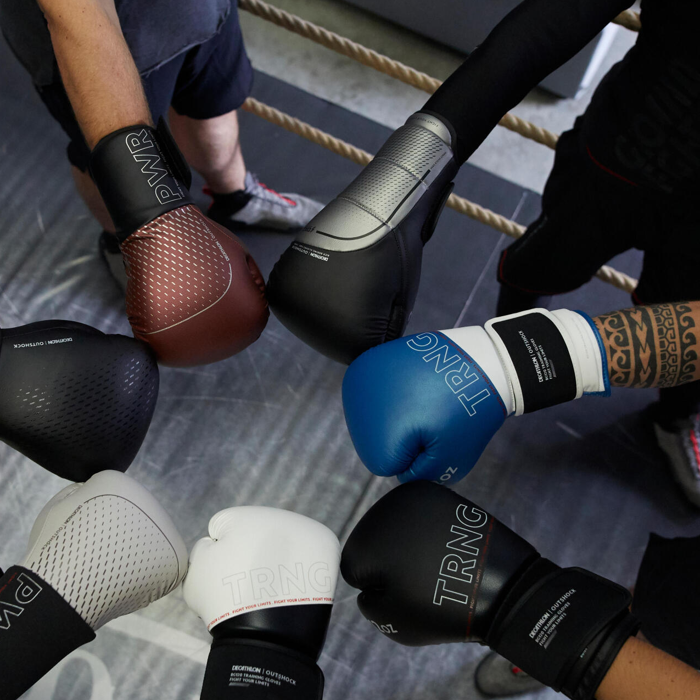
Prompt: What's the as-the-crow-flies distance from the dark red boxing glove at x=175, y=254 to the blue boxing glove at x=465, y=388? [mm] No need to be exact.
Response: 331 mm

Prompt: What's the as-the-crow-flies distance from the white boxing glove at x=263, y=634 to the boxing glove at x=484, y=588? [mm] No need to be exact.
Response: 225 mm

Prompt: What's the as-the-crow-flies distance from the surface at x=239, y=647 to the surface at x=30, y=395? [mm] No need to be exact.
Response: 324 mm

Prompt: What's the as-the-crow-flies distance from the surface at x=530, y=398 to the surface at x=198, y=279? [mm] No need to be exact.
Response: 369 mm

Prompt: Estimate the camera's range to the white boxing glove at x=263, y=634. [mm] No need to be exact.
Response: 1072 mm

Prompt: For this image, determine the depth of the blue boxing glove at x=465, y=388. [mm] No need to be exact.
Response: 1108 mm

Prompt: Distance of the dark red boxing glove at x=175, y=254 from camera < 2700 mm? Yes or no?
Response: yes

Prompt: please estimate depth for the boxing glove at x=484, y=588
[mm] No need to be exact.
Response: 1061 mm

